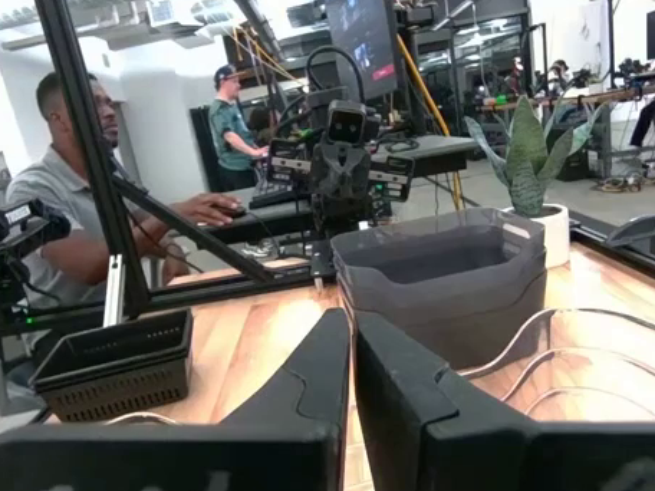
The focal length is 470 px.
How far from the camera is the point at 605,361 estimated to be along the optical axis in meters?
0.44

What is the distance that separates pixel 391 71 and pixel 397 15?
0.555 ft

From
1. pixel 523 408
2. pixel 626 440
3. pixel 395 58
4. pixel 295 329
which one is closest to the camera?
pixel 626 440

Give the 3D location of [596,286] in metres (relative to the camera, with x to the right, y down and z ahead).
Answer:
(0.338, 0.052, 0.595)

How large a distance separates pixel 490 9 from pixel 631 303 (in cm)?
457.6

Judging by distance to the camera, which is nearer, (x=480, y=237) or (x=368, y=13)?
(x=480, y=237)

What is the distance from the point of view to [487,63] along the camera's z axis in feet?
14.52

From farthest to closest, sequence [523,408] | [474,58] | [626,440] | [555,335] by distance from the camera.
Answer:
1. [474,58]
2. [555,335]
3. [523,408]
4. [626,440]

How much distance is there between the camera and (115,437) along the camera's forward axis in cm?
3.4

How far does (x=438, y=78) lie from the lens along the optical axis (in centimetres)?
442.8

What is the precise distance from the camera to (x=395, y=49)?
0.99 metres

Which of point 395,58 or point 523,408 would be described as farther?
point 395,58

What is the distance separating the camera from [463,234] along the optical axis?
0.58 m

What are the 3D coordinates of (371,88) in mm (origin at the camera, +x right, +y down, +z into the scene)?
(109, -392, 1168)

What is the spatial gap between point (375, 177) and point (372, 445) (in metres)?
0.54

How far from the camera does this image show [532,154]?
62.7 centimetres

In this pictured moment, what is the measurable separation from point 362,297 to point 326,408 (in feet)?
1.30

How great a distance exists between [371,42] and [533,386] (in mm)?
902

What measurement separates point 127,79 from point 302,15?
6.456ft

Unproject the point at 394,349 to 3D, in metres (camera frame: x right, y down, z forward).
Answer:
(0.012, 0.018, 0.082)

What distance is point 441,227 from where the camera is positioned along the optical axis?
1.910 feet

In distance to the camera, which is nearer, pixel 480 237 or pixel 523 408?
pixel 523 408

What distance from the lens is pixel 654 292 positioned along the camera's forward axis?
21.98 inches
